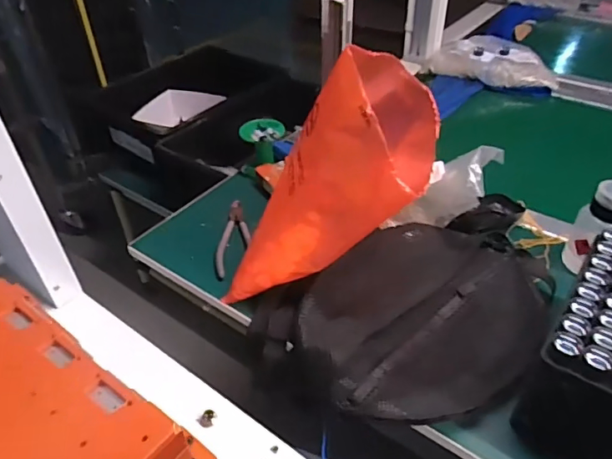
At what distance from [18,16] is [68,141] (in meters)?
0.425

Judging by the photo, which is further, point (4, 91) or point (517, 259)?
point (4, 91)

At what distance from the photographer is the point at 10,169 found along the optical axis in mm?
518

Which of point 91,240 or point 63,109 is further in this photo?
point 91,240

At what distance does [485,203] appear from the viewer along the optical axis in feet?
2.363

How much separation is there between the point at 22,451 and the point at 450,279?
42.7 cm

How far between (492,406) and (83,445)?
367 millimetres

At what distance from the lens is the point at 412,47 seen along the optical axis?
1.154 m

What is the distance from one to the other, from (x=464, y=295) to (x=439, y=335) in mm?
54

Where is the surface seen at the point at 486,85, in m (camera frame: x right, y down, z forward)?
(0.367, -0.293, 1.015)

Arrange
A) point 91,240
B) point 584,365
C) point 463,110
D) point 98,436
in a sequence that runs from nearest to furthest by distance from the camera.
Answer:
point 98,436
point 584,365
point 463,110
point 91,240

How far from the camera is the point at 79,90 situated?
169.5cm

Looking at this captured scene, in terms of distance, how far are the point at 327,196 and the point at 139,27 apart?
141.7 cm

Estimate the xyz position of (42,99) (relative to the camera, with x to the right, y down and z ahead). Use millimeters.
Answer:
(-925, -455, 1749)

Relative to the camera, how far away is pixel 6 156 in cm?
51.0

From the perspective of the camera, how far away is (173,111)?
1.493m

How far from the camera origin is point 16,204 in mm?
537

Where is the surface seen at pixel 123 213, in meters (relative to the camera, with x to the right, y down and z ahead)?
(-0.496, -0.044, 1.361)

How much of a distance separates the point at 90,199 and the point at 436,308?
1.654 metres

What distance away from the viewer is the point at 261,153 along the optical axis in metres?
0.775

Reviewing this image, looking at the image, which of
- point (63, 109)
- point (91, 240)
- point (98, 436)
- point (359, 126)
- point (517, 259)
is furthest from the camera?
point (91, 240)

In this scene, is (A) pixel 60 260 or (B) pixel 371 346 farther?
(A) pixel 60 260

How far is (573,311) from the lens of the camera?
429 mm
